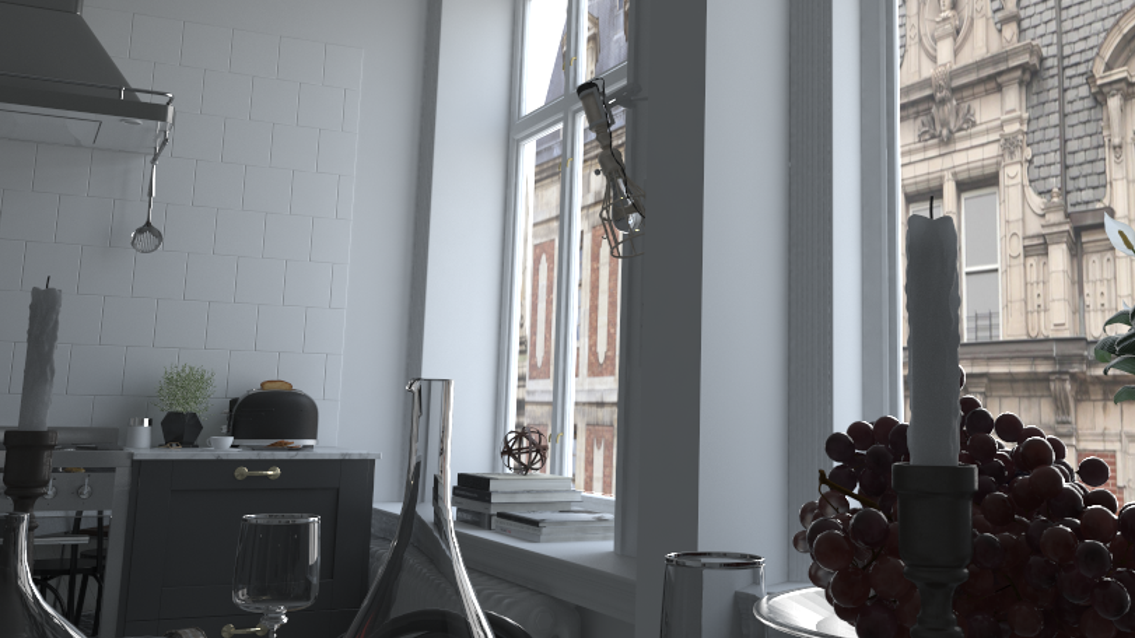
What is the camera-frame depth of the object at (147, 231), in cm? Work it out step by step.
Opposite edges: (152, 161), (152, 253)
Actual size across the view ≈ 31.2 cm
Size in pixels = 253 − 161 = 92 px
Focal length ≈ 1240 px
Depth = focal length × actual size / size in pixels = 1240 × 31.2 / 92 = 420.5 cm
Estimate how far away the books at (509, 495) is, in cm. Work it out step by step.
Opposite edges: (453, 495), (580, 493)
Actual size across the view ≈ 38.2 cm
Size in pixels = √((580 − 453)² + (495 − 493)²) = 127 px
Depth = focal length × actual size / size in pixels = 1240 × 38.2 / 127 = 373.0 cm
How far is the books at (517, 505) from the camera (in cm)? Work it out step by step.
Opposite edges: (452, 502), (571, 508)
Actual size across the view ≈ 35.9 cm
Size in pixels = √((571 − 452)² + (508 − 502)²) = 119 px
Depth = focal length × actual size / size in pixels = 1240 × 35.9 / 119 = 374.1 cm
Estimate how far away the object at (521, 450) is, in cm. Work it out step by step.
Opposite edges: (524, 425), (524, 475)
Actual size across the view ≈ 15.1 cm
Size in pixels = 475 − 425 = 50 px
Depth = focal length × actual size / size in pixels = 1240 × 15.1 / 50 = 374.5 cm
